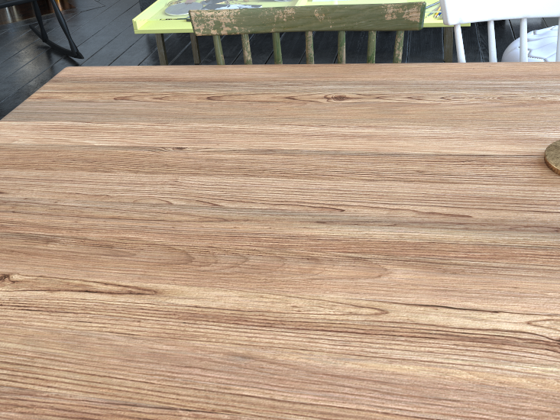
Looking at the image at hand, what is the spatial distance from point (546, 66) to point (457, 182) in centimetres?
43

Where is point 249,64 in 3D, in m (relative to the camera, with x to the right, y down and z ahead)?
(-0.06, -0.30, 1.36)

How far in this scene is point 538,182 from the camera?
2.89 feet

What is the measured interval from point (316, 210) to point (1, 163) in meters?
0.53

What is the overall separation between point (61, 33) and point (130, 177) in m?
3.51

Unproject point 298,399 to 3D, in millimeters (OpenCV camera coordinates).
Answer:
(16, 165, 617)

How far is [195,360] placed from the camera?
0.67 m

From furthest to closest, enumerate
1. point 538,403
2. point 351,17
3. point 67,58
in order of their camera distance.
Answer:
point 67,58
point 351,17
point 538,403

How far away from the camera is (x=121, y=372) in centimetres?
66

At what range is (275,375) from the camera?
0.64 metres

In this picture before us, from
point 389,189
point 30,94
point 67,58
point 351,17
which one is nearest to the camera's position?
point 389,189

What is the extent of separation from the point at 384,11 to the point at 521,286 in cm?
70

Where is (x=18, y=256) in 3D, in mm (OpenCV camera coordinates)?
(-323, 58, 838)

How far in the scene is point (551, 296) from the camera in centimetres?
70

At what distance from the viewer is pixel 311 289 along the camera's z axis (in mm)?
741

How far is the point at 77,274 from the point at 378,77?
2.19 feet

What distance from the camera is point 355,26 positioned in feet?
4.23

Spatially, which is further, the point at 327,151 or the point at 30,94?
the point at 30,94

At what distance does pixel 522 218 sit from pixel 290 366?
1.16ft

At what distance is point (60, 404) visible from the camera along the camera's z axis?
2.08ft

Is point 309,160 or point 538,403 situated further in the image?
point 309,160

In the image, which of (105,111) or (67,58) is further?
(67,58)

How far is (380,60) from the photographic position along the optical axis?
3.23 meters
